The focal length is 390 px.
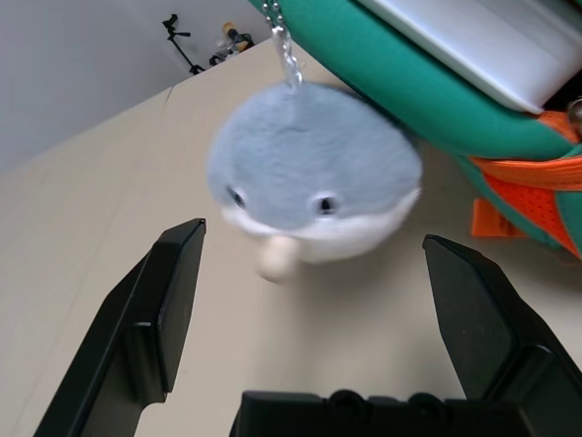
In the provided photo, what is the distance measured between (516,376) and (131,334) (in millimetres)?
78

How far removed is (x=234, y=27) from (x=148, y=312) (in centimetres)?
229.3

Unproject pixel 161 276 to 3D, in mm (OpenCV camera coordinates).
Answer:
(-29, 13, 88)

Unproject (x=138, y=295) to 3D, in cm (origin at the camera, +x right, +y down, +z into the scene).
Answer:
(-3.2, 1.6, 8.2)

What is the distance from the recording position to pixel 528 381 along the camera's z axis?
81mm

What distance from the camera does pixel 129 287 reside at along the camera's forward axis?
0.276 feet

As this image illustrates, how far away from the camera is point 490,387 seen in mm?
86

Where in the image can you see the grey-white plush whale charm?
(313, 174)

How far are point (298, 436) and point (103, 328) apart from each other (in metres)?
0.042

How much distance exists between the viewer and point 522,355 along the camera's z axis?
79 millimetres

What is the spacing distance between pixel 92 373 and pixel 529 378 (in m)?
0.083

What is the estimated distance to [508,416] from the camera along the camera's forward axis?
0.199ft

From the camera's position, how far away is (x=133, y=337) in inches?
2.93

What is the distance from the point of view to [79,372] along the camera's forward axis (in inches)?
2.50

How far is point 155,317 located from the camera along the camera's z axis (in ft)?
0.251
